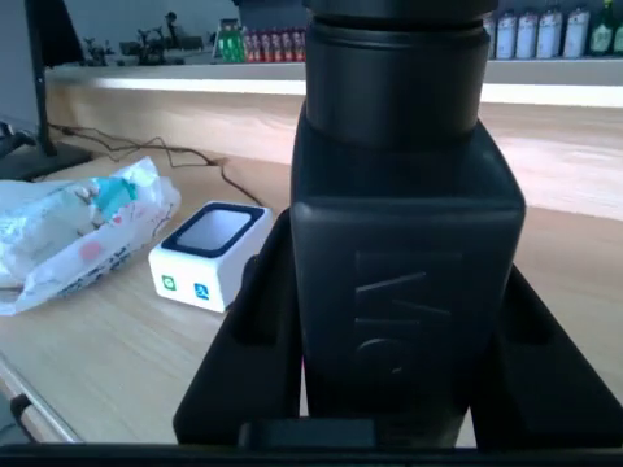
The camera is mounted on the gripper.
How far off is pixel (611,235) from whoever took this picture? Roughly is fine. Spell it out.
=> Seventeen inches.
How far away does pixel (249,349) sit from the point where this was shot? Roughly is fine. Spell it out.
=> Three inches.
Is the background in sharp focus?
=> No, the background looks soft and slightly blurry.
Estimate the camera's range to the bottle near (578,33). Roughly is fine. Spell it out.
=> Fifty-eight inches.
Please report the distance between the lens and pixel (584,140). Roughly is fine. Spell it out.
=> Seventeen inches.
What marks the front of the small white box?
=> Green and blue square logos
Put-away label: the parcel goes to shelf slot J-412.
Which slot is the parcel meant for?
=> J-412
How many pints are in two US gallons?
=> 16 pints
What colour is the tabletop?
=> Light wood, beige
